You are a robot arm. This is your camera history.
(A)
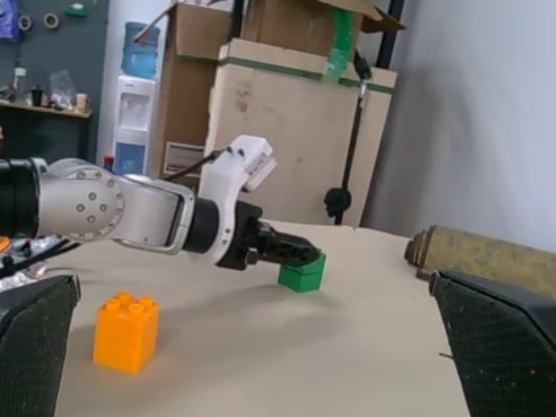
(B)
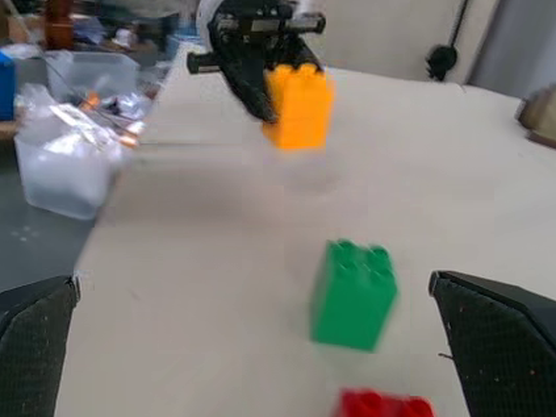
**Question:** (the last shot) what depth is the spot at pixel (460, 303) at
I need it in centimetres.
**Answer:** ~9.5 centimetres

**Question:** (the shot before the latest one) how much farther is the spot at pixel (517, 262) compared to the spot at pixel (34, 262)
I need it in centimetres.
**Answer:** ~25.7 centimetres

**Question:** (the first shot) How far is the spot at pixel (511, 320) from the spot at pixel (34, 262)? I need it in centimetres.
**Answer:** ~39.4 centimetres

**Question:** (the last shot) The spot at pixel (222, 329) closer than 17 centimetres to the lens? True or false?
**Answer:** false

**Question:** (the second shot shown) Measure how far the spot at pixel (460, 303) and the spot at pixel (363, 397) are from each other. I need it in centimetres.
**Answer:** ~9.1 centimetres

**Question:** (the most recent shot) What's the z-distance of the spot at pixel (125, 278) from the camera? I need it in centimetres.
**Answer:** ~26.4 centimetres

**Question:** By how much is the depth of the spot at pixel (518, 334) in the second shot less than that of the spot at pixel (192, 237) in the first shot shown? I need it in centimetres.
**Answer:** 35.0 centimetres

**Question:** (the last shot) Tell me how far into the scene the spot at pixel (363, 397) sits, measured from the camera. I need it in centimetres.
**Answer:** ~17.3 centimetres

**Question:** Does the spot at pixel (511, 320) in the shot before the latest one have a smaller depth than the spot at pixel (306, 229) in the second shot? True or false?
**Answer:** true

